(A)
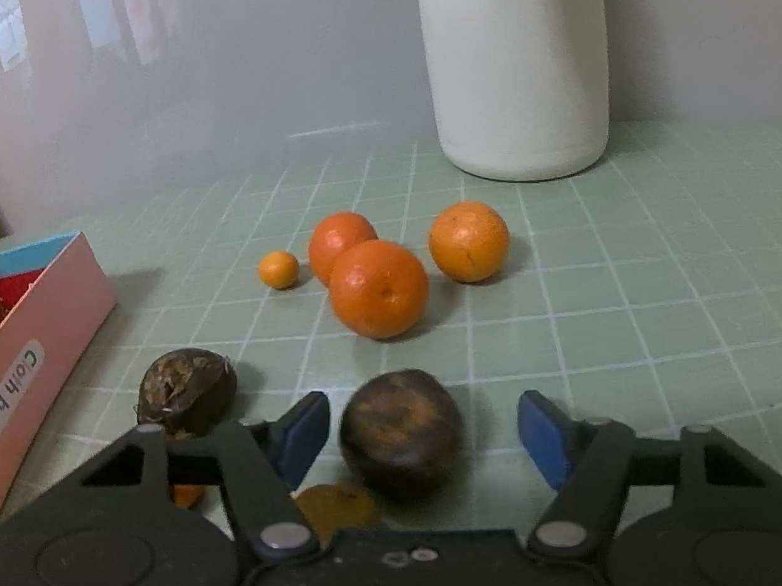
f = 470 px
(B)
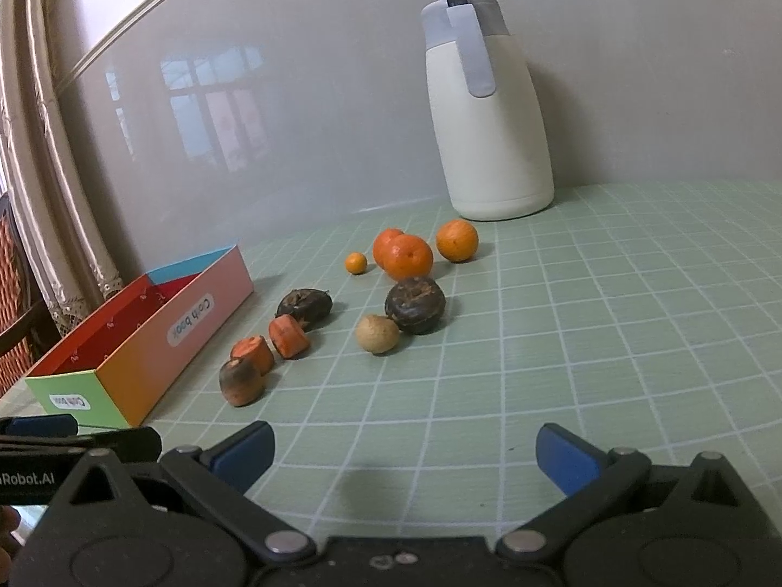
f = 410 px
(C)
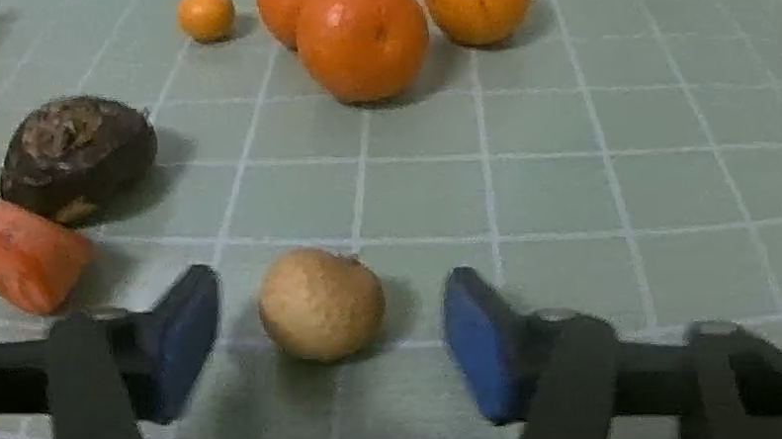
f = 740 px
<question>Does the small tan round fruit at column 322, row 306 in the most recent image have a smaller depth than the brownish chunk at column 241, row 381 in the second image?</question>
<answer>Yes</answer>
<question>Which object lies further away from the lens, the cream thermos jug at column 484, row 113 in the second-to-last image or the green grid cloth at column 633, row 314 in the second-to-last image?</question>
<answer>cream thermos jug</answer>
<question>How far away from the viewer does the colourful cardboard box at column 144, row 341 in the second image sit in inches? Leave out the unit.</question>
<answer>10.7</answer>
